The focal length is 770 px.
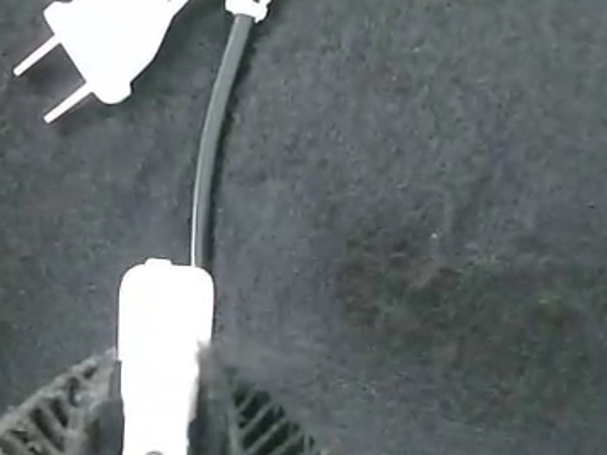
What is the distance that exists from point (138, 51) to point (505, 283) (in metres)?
0.10

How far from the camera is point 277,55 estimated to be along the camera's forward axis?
17.7 centimetres

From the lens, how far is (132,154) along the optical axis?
0.18 m

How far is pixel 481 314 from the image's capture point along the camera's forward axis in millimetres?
180

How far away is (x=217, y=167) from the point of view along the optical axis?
0.18 meters

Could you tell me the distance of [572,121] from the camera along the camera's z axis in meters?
0.18

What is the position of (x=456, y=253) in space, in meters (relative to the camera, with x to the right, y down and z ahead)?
(0.034, 0.006, 0.179)

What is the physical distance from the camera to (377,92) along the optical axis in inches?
6.99

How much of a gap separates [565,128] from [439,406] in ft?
0.22

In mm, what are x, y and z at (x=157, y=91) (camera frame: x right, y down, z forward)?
(-33, -31, 177)

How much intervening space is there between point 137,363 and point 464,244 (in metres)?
0.09

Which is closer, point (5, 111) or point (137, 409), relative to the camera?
point (137, 409)

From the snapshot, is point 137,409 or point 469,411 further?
point 469,411

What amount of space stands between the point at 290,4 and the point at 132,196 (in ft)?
0.18

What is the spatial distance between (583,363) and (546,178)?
0.04 m

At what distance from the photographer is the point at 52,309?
0.18 meters

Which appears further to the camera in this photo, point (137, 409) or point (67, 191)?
point (67, 191)

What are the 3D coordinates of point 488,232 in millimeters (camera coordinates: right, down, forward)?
(41, 1, 179)

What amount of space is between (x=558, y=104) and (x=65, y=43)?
0.11 metres

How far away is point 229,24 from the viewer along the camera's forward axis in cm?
17.7

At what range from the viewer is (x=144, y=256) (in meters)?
0.18
